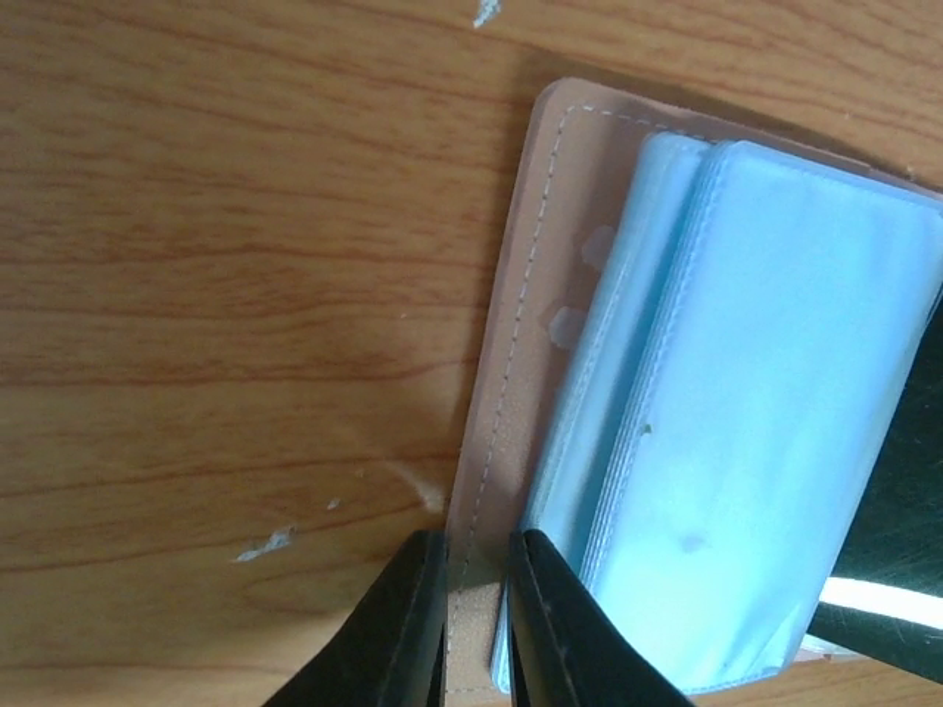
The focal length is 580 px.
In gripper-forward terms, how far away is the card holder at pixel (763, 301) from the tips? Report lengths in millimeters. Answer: 16mm
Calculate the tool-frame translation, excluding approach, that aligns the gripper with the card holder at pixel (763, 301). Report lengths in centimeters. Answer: 4.6cm to the right / 4.1cm up
